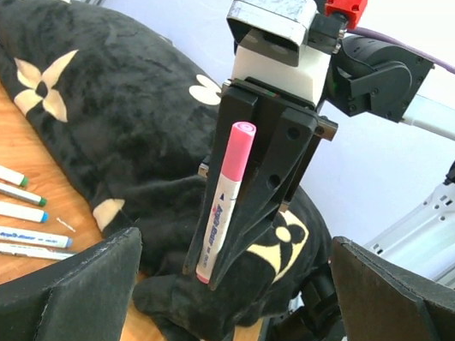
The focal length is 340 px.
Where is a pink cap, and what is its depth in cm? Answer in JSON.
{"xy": [242, 131], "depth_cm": 16.6}
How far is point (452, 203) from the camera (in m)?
0.412
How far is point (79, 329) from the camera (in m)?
0.093
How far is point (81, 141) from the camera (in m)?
0.465
